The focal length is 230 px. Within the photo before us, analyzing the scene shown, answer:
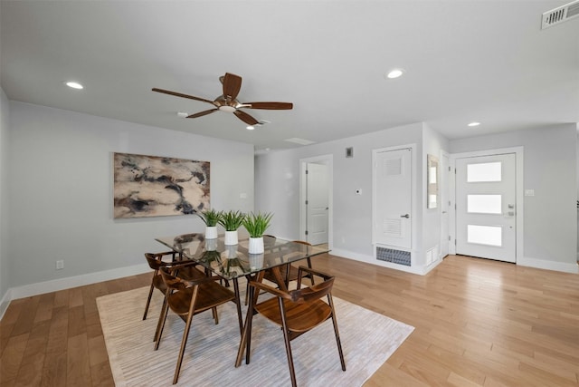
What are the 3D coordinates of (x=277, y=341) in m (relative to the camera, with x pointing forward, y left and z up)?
(2.03, 0.11, -1.30)

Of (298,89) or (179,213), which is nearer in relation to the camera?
(298,89)

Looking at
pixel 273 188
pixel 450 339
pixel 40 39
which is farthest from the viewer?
pixel 273 188

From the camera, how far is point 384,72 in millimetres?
2125

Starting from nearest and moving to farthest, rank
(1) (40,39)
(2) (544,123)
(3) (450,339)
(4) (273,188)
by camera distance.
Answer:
1. (1) (40,39)
2. (3) (450,339)
3. (2) (544,123)
4. (4) (273,188)

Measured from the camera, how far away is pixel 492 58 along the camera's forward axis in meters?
1.91

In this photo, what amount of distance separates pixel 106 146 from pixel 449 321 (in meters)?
4.94

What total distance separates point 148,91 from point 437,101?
335 centimetres

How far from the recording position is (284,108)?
2197mm

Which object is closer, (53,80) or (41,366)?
(41,366)

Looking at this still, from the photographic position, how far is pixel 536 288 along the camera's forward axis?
312 centimetres

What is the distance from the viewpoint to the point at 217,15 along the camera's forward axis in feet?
4.78

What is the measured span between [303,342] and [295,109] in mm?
2646

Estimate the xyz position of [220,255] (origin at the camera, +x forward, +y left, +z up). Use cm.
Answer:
(207, 62, -55)

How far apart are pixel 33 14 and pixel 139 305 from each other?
2.69 m

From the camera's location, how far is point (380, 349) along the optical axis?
6.29ft

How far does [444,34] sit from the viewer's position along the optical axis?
5.34ft

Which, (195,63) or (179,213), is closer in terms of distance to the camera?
(195,63)

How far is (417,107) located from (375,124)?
81cm

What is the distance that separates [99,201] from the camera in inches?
133

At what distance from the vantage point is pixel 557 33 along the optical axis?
1.60 metres

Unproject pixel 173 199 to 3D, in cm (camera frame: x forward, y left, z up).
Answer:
(402, 204, -11)

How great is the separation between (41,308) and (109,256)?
0.95 meters
